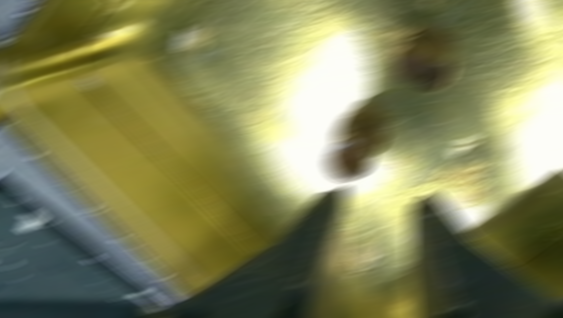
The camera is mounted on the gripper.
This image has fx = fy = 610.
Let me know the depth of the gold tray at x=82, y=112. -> 0.218 metres
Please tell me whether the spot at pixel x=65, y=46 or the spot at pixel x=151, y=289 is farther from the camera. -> The spot at pixel x=151, y=289
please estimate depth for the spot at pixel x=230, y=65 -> 0.218 metres
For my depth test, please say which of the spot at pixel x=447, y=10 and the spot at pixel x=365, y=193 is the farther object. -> The spot at pixel x=365, y=193
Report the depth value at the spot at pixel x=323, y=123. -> 0.217 metres
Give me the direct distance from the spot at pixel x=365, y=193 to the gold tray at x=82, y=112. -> 0.101 metres
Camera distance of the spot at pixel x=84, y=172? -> 0.198 metres
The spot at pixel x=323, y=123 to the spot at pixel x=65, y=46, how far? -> 0.091 metres
